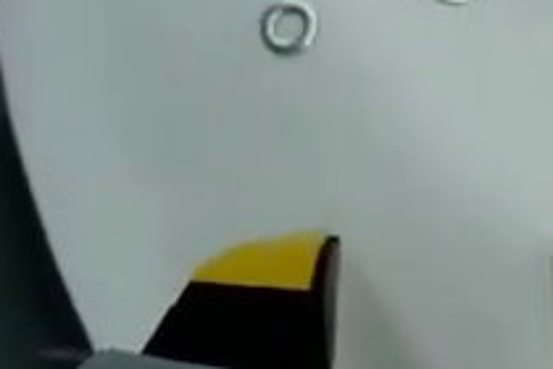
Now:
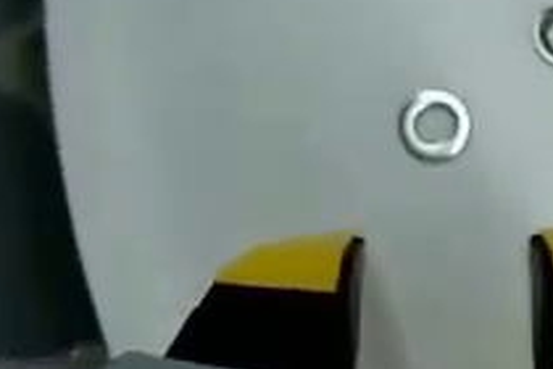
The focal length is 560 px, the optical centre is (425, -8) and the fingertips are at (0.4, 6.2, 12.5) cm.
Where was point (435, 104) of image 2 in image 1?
[289, 8]
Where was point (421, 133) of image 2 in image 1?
[278, 32]
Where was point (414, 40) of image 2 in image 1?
out of view
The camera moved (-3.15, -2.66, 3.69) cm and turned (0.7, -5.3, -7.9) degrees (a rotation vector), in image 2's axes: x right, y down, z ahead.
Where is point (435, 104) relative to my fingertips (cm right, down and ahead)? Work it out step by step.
Match in image 1: (289, 8)
Lens distortion: small
With the camera's turn undone = (289, 8) rotated by (-0.7, 5.3, 7.9) degrees = (341, -1)
Disparity in y = -1 - 104 = -105 px
Pixels from centre = -1 - (-8) = 7 px
Depth = (focal length * move down - pixels from centre * move ahead) / disparity = (560 * (-2.66) - 7 * 3.69) / (-105) = (-1489.6 - 25.83) / (-105) = -1515.43 / (-105) = 14.4 cm
Right of the camera = (x - centre x) * depth / focal length = (435 - 425) * 14.4 / 560 = 0.3 cm
Down from the camera = (y - centre y) * depth / focal length = (104 - (-8)) * 14.4 / 560 = 2.9 cm
Offset = (right, down, depth) - fingertips = (0.3, 2.9, 14.4) - (0.4, 6.2, 12.5) = (-0.1, -3.3, 1.9) cm
Between the fingers? no
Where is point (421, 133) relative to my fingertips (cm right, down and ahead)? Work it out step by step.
Match in image 1: (278, 32)
Lens distortion: small
With the camera's turn undone = (278, 32) rotated by (-0.7, 5.3, 7.9) degrees = (328, 21)
Disparity in y = 21 - 133 = -112 px
Pixels from centre = 21 - (-8) = 29 px
Depth = (focal length * move down - pixels from centre * move ahead) / disparity = (560 * (-2.66) - 29 * 3.69) / (-112) = (-1489.6 - 107.01) / (-112) = -1596.61 / (-112) = 14.3 cm
Right of the camera = (x - centre x) * depth / focal length = (421 - 425) * 14.3 / 560 = -0.1 cm
Down from the camera = (y - centre y) * depth / focal length = (133 - (-8)) * 14.3 / 560 = 3.6 cm
Offset = (right, down, depth) - fingertips = (-0.1, 3.6, 14.3) - (0.4, 6.2, 12.5) = (-0.5, -2.6, 1.8) cm
Between the fingers? no
